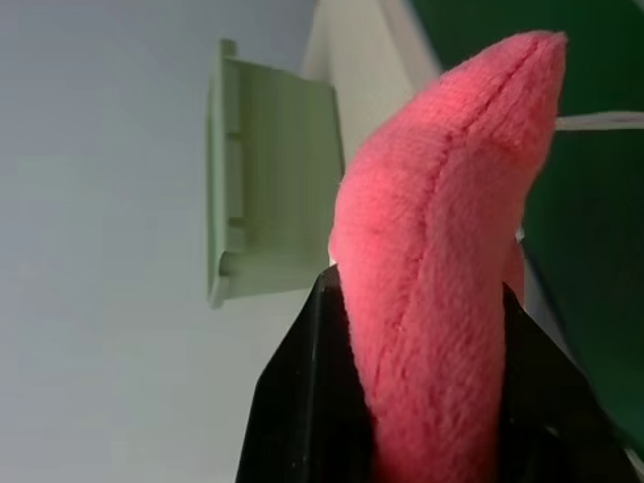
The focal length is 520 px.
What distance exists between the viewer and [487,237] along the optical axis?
0.063m

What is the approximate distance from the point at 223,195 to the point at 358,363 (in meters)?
0.444

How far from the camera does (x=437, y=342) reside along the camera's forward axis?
5.6 centimetres

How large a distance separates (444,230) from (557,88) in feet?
0.113

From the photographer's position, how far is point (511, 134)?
0.228 feet

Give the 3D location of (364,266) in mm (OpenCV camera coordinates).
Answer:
(5, 3, 62)

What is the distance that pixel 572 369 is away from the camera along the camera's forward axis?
60mm

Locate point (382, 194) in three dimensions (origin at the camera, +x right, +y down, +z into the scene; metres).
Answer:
(0.008, -0.006, 0.064)

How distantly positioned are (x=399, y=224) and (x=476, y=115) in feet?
0.069

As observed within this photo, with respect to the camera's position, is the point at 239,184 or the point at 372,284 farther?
the point at 239,184

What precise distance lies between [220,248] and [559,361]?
0.449 m

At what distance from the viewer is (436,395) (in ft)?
0.181

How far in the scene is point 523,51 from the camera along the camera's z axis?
7.4cm

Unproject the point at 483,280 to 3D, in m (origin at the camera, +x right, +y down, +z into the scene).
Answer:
(0.019, 0.005, 0.060)

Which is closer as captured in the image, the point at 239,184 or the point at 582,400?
the point at 582,400

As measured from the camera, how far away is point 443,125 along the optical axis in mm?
70

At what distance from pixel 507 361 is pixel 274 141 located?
0.506 meters

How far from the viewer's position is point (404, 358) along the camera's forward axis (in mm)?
56

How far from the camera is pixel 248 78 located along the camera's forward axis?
0.565 metres

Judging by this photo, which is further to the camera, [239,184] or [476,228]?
[239,184]
